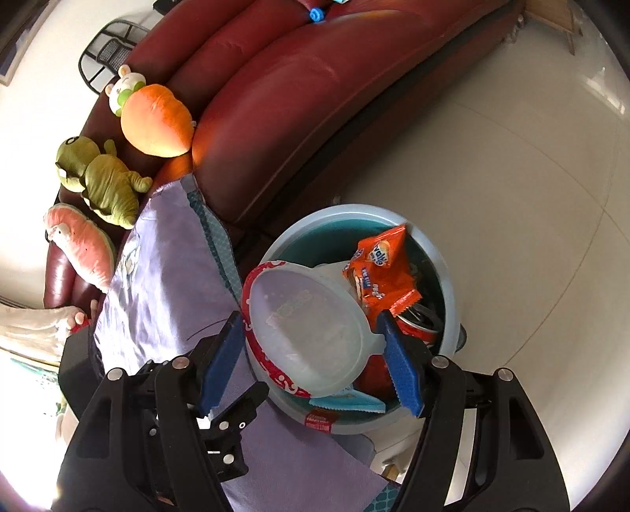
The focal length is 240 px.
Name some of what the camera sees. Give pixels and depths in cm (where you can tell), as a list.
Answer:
- pale glossy tiled floor [512, 196]: 48.2 cm
- green plush animal [102, 177]
- orange carrot plush [156, 117]: 58.9 cm
- pink plush [80, 247]

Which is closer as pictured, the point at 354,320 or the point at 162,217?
the point at 354,320

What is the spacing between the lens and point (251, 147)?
1.487ft

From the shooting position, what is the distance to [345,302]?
0.118 metres

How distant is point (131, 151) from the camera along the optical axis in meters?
0.680

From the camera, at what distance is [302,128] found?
0.437 m

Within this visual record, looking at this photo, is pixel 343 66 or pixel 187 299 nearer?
pixel 187 299

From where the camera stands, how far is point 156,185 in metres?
0.694

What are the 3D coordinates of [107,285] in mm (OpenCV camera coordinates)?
(-895, 137, 780)

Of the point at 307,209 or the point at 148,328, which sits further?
the point at 307,209

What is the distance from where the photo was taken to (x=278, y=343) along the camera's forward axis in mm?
118

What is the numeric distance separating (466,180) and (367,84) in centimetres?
39.0

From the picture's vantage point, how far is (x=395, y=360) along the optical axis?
3.47 inches

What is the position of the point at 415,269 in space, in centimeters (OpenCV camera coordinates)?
(9.6, 1.4, 20.9)

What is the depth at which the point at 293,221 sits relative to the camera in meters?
0.634

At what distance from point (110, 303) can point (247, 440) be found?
0.610 metres

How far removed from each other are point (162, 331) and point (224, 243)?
229mm

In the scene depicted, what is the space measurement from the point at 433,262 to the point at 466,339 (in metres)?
0.446
